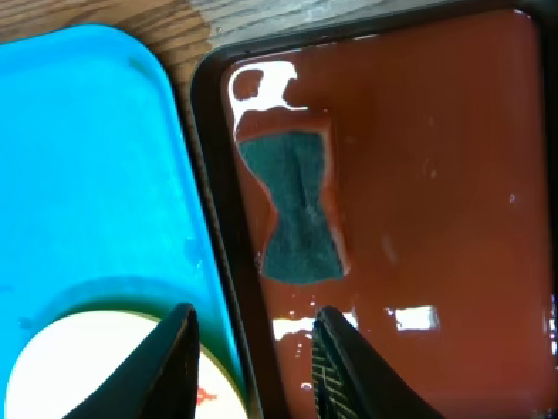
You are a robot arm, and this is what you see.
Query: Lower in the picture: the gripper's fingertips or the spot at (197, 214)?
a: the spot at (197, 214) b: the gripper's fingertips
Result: b
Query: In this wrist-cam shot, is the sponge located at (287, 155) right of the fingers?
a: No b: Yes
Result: b
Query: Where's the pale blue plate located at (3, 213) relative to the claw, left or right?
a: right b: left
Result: b
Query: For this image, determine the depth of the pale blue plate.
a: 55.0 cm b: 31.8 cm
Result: b
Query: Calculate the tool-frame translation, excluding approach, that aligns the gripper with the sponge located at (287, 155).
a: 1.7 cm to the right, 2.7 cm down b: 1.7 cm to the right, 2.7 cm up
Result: a
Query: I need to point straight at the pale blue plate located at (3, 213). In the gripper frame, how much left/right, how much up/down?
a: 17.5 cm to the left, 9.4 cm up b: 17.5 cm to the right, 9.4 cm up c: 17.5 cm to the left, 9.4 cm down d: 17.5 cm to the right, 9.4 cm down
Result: c
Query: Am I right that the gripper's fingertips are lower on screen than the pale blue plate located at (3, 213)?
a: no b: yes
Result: b
